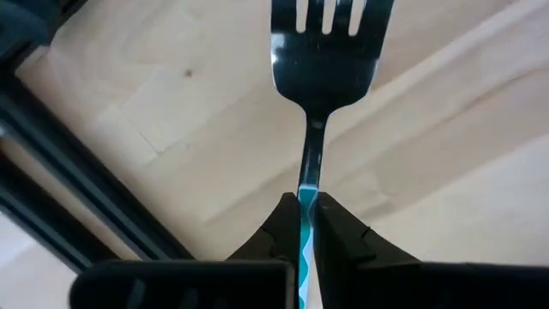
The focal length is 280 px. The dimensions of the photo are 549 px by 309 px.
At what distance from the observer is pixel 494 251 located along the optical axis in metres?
0.235

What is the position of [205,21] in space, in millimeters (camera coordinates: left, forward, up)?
(45, 174, 86)

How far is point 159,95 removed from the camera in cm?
19.1

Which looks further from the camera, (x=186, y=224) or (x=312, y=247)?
(x=186, y=224)

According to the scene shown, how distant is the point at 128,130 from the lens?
20.0cm

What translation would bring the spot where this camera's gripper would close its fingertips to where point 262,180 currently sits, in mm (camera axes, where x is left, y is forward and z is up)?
(22, 104, 1)

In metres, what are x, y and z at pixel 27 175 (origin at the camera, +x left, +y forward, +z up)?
(0.193, 0.213, -0.014)

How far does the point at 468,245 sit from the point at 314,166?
211 millimetres

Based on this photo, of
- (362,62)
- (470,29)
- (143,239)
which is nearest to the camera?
(362,62)

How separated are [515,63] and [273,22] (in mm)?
186

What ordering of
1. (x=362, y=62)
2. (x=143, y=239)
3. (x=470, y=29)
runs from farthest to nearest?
(x=143, y=239) → (x=470, y=29) → (x=362, y=62)

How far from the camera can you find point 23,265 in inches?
9.65

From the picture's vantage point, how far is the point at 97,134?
0.660 feet

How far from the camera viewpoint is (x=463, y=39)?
0.177 metres

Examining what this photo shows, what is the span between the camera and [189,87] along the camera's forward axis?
0.189 meters

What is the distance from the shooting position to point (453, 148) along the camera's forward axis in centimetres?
20.3

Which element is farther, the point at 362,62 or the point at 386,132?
the point at 386,132

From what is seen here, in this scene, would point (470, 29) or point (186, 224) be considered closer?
point (470, 29)

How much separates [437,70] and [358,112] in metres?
0.057

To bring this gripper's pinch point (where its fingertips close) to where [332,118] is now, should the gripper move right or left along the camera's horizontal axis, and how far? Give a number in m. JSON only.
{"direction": "right", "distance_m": 0.029}

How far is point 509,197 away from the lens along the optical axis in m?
0.217

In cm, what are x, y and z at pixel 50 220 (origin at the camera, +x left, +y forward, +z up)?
(17.4, 21.0, -4.8)

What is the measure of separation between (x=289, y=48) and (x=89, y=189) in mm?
183

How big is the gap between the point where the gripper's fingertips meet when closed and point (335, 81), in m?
0.048

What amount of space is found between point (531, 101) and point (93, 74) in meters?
0.301

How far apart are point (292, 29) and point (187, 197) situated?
0.169 meters

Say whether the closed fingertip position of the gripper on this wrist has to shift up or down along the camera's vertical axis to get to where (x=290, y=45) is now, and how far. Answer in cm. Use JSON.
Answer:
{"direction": "up", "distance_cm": 5.5}
